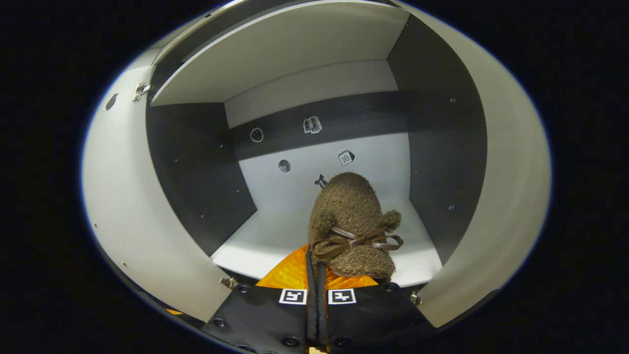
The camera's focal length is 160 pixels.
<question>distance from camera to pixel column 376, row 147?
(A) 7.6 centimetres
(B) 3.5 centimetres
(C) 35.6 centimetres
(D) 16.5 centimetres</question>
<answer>C</answer>
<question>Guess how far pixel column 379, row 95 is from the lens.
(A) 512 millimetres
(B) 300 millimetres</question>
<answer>B</answer>
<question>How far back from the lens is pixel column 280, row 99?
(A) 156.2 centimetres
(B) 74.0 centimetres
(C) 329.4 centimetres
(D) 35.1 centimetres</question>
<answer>D</answer>
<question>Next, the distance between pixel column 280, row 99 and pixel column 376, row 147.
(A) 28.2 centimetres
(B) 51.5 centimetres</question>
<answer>A</answer>
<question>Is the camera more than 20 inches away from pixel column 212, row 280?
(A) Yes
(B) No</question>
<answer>B</answer>
